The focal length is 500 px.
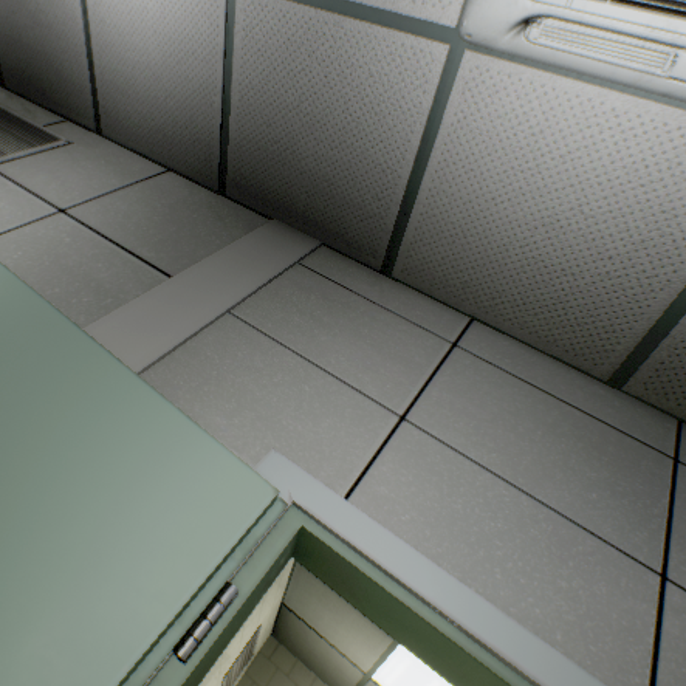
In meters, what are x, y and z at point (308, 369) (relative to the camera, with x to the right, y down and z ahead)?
(-0.13, 0.09, 1.81)

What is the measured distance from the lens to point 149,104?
2.49 m

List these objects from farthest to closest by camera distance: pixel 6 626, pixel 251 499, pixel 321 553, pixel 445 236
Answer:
1. pixel 445 236
2. pixel 321 553
3. pixel 251 499
4. pixel 6 626

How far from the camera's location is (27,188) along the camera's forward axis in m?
2.29

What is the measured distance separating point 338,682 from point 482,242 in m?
5.06

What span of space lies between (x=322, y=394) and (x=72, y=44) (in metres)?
2.50

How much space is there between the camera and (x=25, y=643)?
0.94 metres

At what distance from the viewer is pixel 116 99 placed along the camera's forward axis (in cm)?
260

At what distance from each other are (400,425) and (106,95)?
96.8 inches

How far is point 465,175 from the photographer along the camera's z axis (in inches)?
74.7

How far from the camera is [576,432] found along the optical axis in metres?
1.87

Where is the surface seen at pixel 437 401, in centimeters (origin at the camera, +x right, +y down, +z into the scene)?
(32, 20, 183)

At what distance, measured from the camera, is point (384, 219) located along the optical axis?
216 centimetres

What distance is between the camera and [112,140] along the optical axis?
2808mm

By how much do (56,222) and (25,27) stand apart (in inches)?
60.6

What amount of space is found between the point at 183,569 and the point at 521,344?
1597 mm

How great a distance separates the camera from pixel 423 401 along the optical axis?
5.95 ft

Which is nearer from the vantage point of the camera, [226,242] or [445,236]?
[445,236]

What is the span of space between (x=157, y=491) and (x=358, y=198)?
1488 mm

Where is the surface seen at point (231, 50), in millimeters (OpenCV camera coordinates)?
(-502, -1314, 2101)

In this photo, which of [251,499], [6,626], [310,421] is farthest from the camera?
[310,421]

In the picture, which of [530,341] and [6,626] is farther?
[530,341]
